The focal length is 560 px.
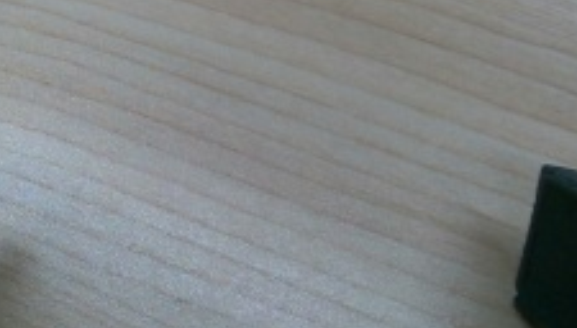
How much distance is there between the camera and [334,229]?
10.5 centimetres

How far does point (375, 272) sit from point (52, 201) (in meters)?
0.060

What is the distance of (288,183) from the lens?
10.7 cm

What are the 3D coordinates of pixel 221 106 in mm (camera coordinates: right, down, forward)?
(-14, -12, 112)

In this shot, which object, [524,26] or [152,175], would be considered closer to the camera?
[152,175]

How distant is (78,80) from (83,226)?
0.105ft

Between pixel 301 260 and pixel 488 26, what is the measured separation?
6.9cm

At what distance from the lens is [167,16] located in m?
0.120

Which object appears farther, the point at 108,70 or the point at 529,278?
the point at 108,70

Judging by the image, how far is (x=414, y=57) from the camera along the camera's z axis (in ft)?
0.405

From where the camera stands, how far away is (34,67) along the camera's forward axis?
11.0 centimetres

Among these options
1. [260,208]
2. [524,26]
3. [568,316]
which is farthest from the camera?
[524,26]

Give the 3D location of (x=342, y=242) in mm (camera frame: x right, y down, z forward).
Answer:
(9, 14, 104)

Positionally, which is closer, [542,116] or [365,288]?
[365,288]

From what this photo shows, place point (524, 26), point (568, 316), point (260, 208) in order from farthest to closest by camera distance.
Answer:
point (524, 26) → point (260, 208) → point (568, 316)

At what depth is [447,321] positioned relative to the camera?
0.329 feet

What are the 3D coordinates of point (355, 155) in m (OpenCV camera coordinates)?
(0.012, -0.002, 0.112)

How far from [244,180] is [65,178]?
3.4cm

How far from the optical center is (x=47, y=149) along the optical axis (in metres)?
0.103

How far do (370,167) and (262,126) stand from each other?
22 mm

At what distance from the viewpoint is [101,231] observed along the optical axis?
0.098m

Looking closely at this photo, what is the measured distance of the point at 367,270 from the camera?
0.102 metres

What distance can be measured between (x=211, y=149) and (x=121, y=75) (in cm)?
2.5
